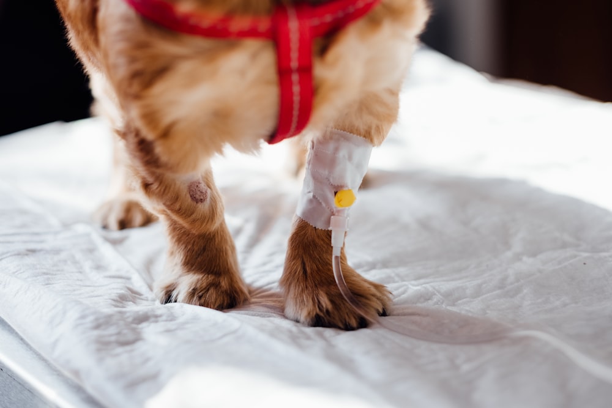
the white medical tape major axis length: 0.049 metres
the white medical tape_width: 0.029 metres
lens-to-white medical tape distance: 0.464 metres
